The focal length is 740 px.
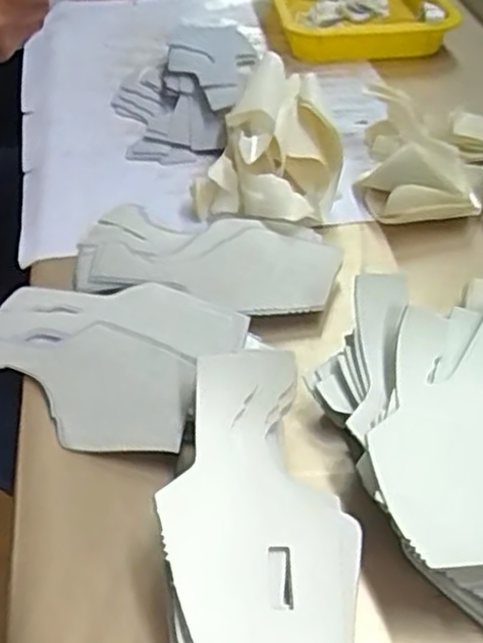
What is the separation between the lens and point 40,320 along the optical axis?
52.3 cm

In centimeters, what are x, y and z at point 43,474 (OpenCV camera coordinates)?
(-12.2, 9.4, 44.6)

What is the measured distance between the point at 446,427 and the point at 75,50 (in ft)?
2.190

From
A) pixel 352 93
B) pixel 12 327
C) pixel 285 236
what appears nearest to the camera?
pixel 12 327

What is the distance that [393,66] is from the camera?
836 mm

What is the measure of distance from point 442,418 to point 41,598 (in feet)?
0.807

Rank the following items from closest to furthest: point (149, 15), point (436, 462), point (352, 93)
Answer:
1. point (436, 462)
2. point (352, 93)
3. point (149, 15)

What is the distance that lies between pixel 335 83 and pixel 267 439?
48.7 cm

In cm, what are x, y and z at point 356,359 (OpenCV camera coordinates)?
(7.1, 2.4, 47.0)

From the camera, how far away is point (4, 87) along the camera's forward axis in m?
0.910

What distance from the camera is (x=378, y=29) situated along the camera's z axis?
33.16 inches

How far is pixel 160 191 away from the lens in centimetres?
66.5

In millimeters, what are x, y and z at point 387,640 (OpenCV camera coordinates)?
(75, 162, 369)

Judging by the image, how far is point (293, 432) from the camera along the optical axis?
466 millimetres

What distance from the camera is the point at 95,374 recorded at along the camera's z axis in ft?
1.596

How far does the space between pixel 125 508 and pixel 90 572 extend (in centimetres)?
4.2

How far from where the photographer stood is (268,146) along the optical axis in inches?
25.44

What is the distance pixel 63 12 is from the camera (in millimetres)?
971

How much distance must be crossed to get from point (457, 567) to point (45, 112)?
24.96 inches

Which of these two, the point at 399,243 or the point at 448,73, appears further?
the point at 448,73

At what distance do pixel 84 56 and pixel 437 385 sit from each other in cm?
62.2

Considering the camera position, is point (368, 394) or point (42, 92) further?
point (42, 92)

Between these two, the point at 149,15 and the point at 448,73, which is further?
the point at 149,15
